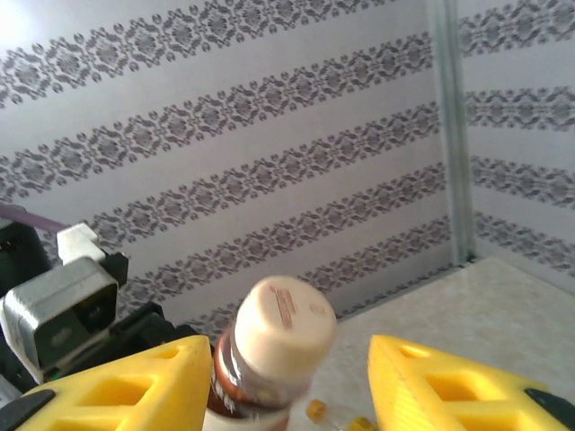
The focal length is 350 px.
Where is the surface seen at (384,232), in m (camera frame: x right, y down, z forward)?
(0.217, 0.029, 0.796)

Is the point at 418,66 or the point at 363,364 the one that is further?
the point at 418,66

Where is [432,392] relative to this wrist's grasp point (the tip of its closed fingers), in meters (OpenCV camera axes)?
(0.025, -0.004, -0.030)

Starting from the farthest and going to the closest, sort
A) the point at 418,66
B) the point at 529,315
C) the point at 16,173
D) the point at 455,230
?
the point at 455,230 > the point at 418,66 > the point at 529,315 > the point at 16,173

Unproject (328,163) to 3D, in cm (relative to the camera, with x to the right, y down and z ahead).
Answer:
(8.1, -11.1, 70.6)

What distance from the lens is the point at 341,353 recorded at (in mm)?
669

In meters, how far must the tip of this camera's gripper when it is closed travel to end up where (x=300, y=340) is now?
0.012

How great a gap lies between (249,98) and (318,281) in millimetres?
409

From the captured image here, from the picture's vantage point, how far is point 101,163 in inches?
23.05

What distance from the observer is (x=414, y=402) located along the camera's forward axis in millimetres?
63

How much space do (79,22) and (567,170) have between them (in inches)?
31.46

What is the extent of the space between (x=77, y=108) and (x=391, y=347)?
0.624m

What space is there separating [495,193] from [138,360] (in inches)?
31.86

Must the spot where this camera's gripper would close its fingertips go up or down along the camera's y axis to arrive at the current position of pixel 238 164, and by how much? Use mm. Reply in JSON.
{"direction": "up", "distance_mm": 136}

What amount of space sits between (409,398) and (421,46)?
0.765 m

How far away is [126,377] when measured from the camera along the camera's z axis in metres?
0.070

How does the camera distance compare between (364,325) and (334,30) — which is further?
(364,325)

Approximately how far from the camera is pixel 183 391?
0.072 meters

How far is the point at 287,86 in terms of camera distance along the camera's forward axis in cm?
63.7

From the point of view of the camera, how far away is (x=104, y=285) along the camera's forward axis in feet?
0.559

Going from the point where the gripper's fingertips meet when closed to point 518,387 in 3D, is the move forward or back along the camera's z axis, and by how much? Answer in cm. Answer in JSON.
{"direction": "back", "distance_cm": 2.9}

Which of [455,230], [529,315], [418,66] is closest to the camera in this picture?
[529,315]

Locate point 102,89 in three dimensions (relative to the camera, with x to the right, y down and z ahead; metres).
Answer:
(-0.292, -0.206, 0.554)

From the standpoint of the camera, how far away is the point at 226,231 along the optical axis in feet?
2.248

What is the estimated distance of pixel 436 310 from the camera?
0.702 meters

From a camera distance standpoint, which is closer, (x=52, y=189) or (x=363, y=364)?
(x=52, y=189)

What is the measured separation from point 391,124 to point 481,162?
209 millimetres
